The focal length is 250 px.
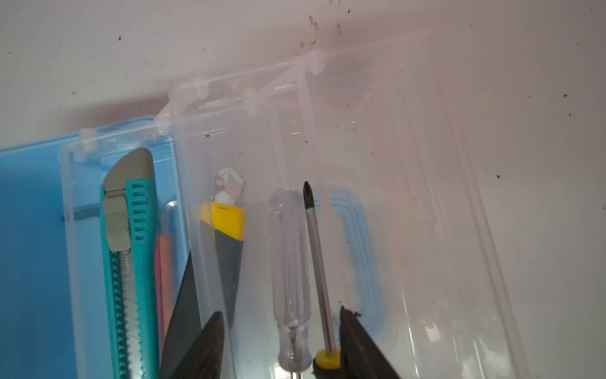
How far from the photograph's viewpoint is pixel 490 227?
0.801 feet

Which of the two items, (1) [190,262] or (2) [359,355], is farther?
(1) [190,262]

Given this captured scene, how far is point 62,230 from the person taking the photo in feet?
0.69

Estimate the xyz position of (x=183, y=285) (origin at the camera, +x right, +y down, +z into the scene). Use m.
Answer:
(-0.072, 0.054, 0.142)

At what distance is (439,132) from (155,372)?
289mm

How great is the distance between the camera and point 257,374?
0.22m

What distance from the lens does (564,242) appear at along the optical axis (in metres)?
0.25

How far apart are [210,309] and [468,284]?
0.22m

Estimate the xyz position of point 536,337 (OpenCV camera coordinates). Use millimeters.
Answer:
(200, 119, 237)

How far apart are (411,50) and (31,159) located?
35.0 cm

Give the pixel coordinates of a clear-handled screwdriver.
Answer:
(290,270)

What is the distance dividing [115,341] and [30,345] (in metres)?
0.11

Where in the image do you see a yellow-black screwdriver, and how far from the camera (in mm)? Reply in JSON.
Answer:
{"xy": [316, 262], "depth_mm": 118}

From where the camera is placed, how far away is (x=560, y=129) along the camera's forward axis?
25.6 cm

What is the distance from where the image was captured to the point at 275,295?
117 millimetres

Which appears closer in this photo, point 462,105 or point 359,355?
point 359,355

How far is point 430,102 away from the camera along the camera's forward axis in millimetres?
253

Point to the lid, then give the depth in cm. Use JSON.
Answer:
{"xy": [415, 194], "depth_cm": 24.3}

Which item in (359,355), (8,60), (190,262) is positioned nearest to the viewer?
(359,355)

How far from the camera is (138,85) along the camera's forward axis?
241mm
